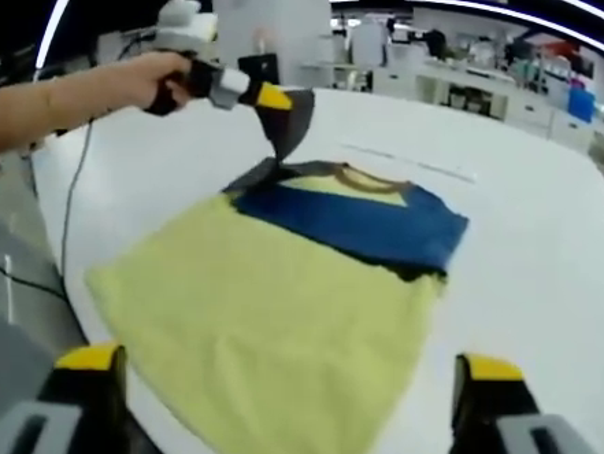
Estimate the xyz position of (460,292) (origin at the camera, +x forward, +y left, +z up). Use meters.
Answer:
(0.258, -0.163, -0.067)

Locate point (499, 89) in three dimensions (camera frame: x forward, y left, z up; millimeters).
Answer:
(1670, -1552, 1042)

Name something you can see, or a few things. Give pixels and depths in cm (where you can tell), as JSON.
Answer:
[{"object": "white table", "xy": [547, 236]}, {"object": "yellow T-shirt", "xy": [259, 339], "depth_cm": 23.9}, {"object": "brown collar", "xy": [362, 180], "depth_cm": 45.8}]

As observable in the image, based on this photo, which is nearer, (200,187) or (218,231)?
(218,231)

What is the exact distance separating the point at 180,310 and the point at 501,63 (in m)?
5.792

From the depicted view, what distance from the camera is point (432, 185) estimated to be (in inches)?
17.60

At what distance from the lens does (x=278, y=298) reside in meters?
0.277

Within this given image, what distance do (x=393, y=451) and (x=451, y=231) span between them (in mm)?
274

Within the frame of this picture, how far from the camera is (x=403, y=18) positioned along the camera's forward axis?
431.4 cm

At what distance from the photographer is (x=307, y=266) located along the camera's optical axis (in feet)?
1.008

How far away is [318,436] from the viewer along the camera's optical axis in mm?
167

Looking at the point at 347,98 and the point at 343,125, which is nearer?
the point at 343,125

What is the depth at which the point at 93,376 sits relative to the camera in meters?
0.068

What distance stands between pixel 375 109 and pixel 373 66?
1704 millimetres

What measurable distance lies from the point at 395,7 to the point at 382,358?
6.227 m

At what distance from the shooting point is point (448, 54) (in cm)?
403.5

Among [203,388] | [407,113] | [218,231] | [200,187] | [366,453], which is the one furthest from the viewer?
[407,113]

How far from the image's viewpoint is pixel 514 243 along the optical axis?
307 millimetres
